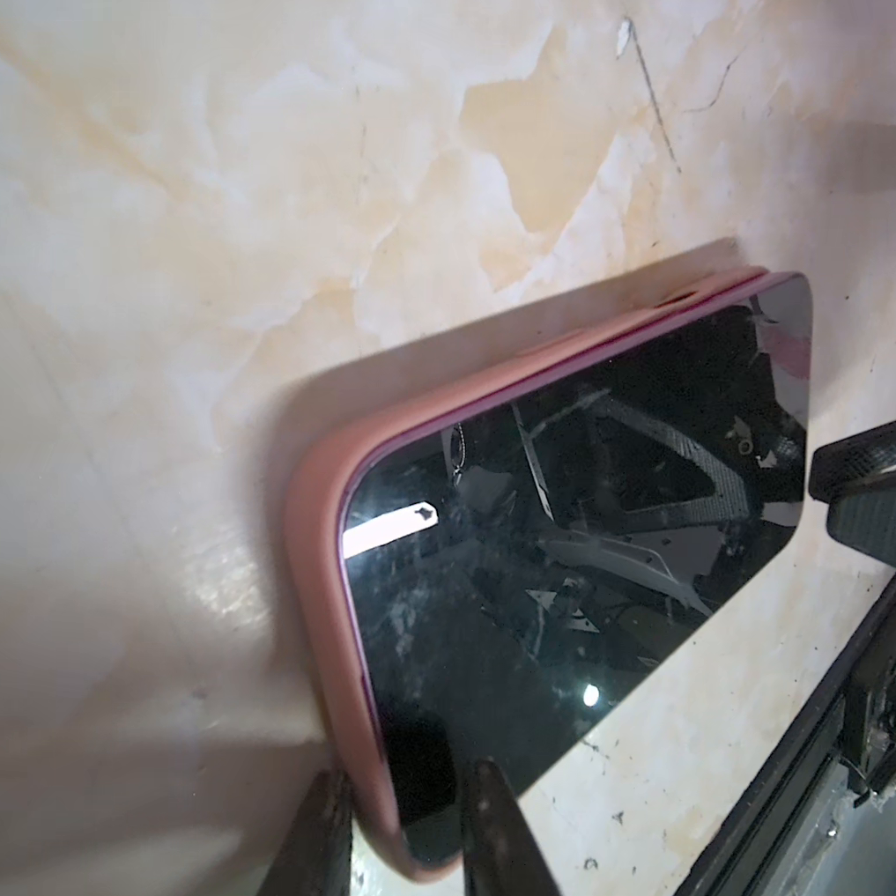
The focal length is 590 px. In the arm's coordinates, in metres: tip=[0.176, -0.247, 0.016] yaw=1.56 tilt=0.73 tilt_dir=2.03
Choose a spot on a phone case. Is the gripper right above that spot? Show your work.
Phone case: pixel (326, 531)
Where the gripper would land: (398, 811)
Error right in the picture ~ -0.013 m
Error up in the picture ~ 0.045 m
Picture right, in the arm's axes = (cos(yaw), sin(yaw)) = (cos(1.56), sin(1.56)) = (0.011, 1.000)
Picture up, in the arm's axes = (-sin(yaw), cos(yaw)) = (-1.000, 0.011)
Move = error right * picture right + error up * picture up = -0.013 * (0.011, 1.000) + 0.045 * (-1.000, 0.011) = (-0.045, -0.013) m
New position = tip + move = (0.176, -0.247) + (-0.045, -0.013) = (0.131, -0.260) m
Length of the move = sqrt((-0.045)**2 + (-0.013)**2) = 0.047 m
Lined up (within 0.02 m)? 0.047 >= 0.02, so no
